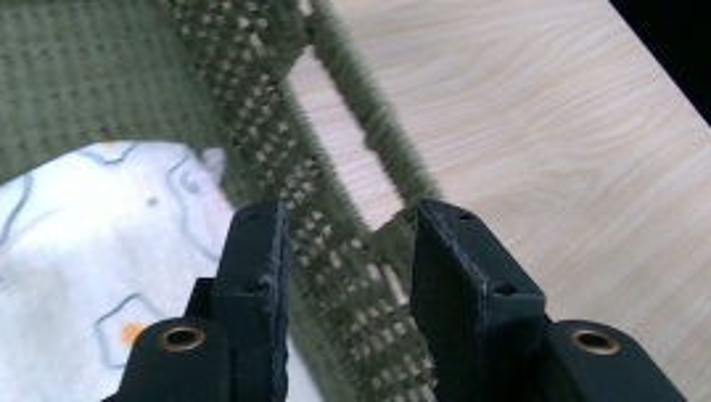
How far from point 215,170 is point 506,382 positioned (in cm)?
23.5

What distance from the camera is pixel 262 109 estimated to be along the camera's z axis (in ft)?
0.900

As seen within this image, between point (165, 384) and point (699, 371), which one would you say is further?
point (699, 371)

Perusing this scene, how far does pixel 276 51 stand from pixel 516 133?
253 mm

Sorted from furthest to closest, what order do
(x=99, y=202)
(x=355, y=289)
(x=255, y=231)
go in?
(x=355, y=289) → (x=99, y=202) → (x=255, y=231)

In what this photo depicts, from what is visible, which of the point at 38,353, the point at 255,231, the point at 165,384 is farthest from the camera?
the point at 38,353

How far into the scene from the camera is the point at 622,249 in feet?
1.457

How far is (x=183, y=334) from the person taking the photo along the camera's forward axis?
2.76 inches

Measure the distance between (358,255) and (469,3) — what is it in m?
0.333

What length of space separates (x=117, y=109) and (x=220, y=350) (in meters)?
0.253

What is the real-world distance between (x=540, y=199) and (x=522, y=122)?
68mm

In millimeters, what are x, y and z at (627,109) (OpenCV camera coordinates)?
(245, -83, 546)

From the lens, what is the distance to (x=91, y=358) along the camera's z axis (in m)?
0.216

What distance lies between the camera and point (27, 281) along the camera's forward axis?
215 mm

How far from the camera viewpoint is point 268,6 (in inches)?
9.66

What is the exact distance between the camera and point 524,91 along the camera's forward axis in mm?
482

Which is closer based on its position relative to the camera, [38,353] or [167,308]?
[38,353]

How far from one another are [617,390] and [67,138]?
26.9 centimetres

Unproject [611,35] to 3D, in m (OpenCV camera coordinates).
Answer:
(0.254, -0.165, 0.600)

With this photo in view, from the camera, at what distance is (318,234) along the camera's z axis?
26.5 cm

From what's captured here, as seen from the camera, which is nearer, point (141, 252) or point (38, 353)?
point (38, 353)

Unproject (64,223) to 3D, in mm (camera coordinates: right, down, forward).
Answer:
(-121, 9, 227)

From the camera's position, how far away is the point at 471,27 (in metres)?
0.487
